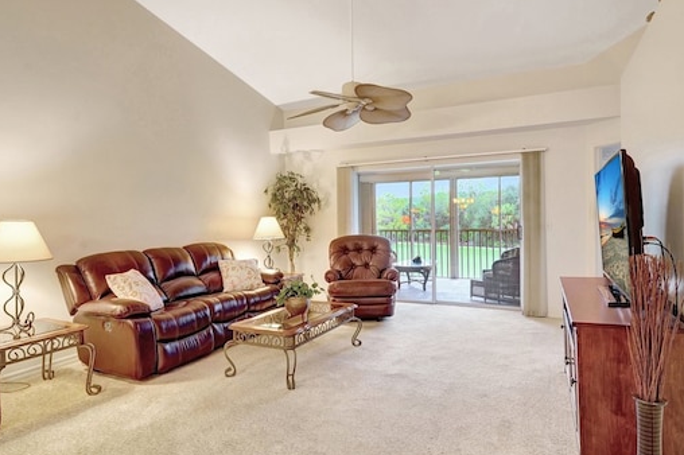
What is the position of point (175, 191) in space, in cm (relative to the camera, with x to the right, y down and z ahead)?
(-204, -44, 499)

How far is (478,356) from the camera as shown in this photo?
3.79m

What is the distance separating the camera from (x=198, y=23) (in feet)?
15.4

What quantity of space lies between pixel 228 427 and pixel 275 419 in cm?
29

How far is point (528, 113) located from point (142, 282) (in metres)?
4.63

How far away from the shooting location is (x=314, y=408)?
110 inches

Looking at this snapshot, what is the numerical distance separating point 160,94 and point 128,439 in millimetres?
3759

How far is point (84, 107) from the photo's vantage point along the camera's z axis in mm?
3979

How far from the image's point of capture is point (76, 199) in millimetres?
3917

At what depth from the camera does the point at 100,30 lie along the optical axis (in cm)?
409

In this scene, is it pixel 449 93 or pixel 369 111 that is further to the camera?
pixel 449 93

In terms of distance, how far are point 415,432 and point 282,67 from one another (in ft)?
15.4

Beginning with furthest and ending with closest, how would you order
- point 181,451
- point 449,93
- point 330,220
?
point 330,220 > point 449,93 > point 181,451

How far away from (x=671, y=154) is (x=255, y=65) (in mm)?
4745

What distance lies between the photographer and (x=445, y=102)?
218 inches

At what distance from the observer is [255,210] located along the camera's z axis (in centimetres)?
633

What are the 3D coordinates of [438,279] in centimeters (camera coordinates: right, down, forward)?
(145, 78, 621)

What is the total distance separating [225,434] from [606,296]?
2.51m

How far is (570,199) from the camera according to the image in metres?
5.13

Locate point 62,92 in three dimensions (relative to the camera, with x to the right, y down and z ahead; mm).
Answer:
(-2610, -1266, 3792)

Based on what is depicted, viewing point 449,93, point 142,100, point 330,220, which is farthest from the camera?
point 330,220

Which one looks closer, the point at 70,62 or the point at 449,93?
the point at 70,62
